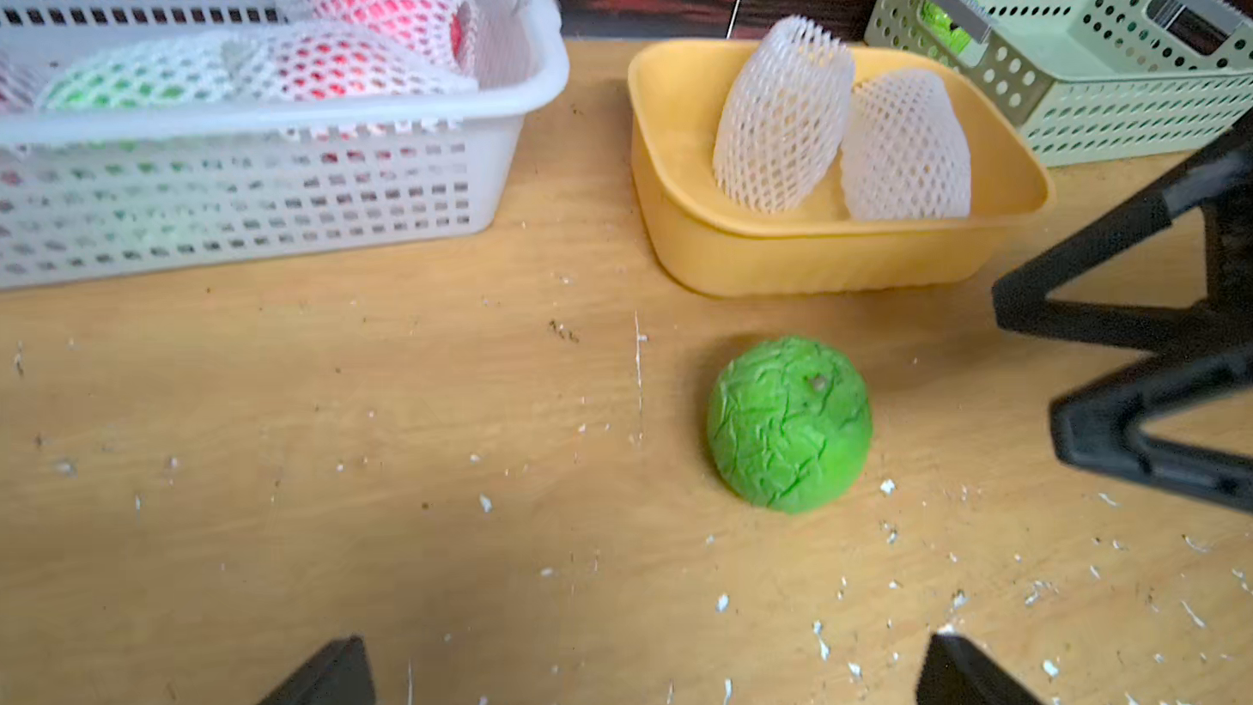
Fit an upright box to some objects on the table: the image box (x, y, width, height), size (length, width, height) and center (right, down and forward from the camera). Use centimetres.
1. green ball: [708, 337, 165, 177]; [5.9, 5.5, 5.9]; [6.4, 3.6, 25.1] cm

